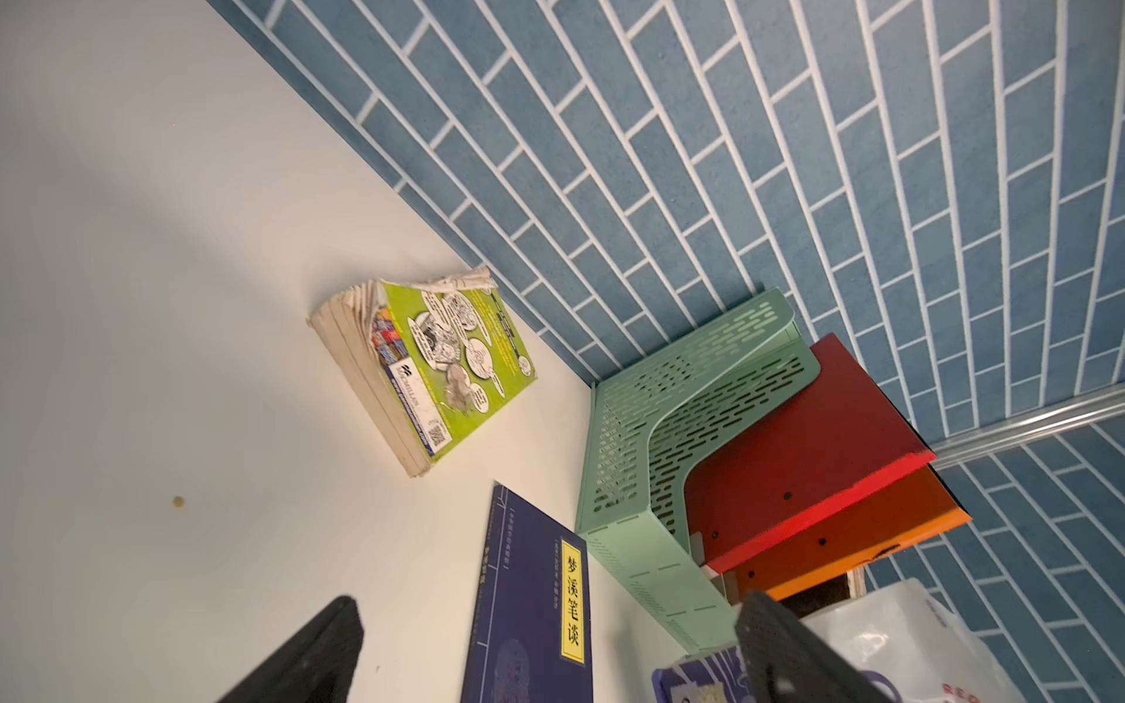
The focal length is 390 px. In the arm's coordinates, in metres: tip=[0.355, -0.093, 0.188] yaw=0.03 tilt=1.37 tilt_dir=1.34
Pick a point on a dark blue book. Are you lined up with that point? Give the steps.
Dark blue book: at (529, 645)
Spot straight below the gripper: (242, 686)
Gap right in the image ≈ 0.182 m
Gap up in the image ≈ 0.044 m
Image right, in the arm's axes = (cos(yaw), sin(yaw)) = (cos(0.03), sin(0.03)) = (1.000, 0.030)
Image up, in the arm's axes = (-sin(yaw), cos(yaw)) = (-0.030, 1.000)
Move = gap right × image right + gap up × image up = 0.182 × (1.000, 0.030) + 0.044 × (-0.030, 1.000) = (0.181, 0.049) m
Goal = tip + move = (0.355, -0.093) + (0.181, 0.049) = (0.536, -0.044) m
Distance to move = √(0.181² + 0.049²) = 0.188 m
Lined up (within 0.02 m)? 0.188 ≥ 0.02, so no
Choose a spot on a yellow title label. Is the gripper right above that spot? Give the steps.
Yellow title label: at (572, 606)
Spot straight below the gripper: (242, 686)
Gap right in the image ≈ 0.238 m
Gap up in the image ≈ 0.080 m
Image right, in the arm's axes = (cos(yaw), sin(yaw)) = (cos(0.03), sin(0.03)) = (1.000, 0.030)
Image up, in the arm's axes = (-sin(yaw), cos(yaw)) = (-0.030, 1.000)
Move = gap right × image right + gap up × image up = 0.238 × (1.000, 0.030) + 0.080 × (-0.030, 1.000) = (0.236, 0.087) m
Goal = tip + move = (0.355, -0.093) + (0.236, 0.087) = (0.591, -0.006) m
Distance to move = √(0.236² + 0.087²) = 0.252 m
Lined up (within 0.02 m)? 0.252 ≥ 0.02, so no
